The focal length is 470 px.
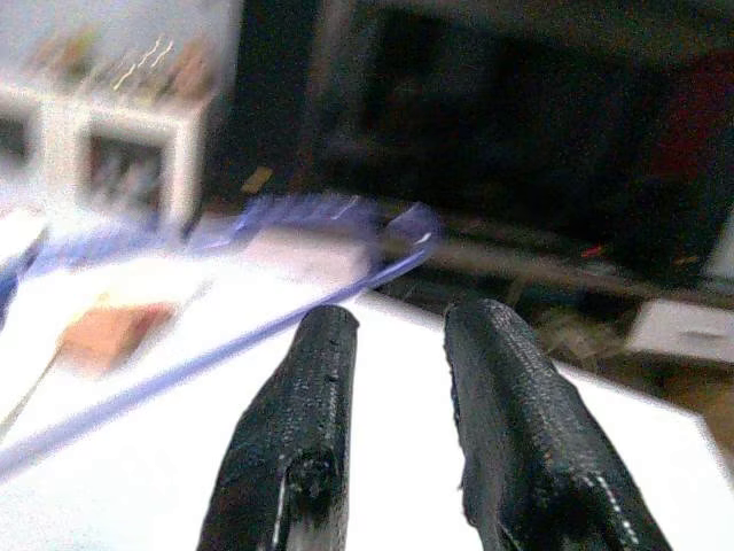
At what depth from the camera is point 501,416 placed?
66 millimetres

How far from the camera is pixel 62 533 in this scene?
28.1 cm

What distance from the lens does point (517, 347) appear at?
0.08 metres

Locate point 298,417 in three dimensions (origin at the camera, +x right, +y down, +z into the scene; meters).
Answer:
(-0.010, 0.020, 0.063)

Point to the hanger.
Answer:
(228, 344)

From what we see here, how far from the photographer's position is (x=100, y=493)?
1.020 ft

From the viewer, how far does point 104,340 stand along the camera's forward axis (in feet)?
1.42

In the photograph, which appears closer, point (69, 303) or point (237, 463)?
point (237, 463)

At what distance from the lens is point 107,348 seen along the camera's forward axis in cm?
43.1

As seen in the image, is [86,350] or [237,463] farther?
[86,350]

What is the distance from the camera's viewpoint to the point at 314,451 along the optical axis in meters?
0.06

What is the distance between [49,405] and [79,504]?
112mm

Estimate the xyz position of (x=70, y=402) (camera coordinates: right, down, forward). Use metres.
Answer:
(-0.248, 0.109, 0.381)

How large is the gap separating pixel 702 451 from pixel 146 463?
0.58 metres

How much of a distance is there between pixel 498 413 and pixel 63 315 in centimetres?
49.0

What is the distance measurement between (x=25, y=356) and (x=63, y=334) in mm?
34

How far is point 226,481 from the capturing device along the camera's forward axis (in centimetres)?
6.0
